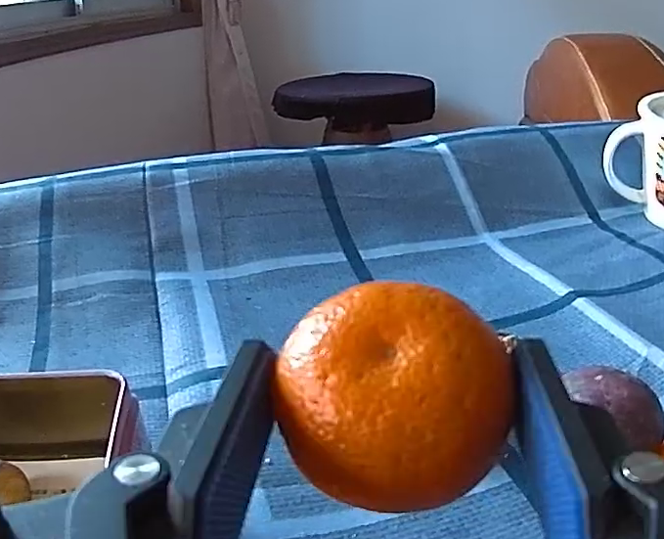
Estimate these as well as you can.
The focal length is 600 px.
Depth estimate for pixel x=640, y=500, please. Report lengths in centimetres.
7.0 cm.
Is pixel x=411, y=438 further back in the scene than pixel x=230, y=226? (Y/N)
N.
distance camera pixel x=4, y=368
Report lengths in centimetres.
30.4 cm.
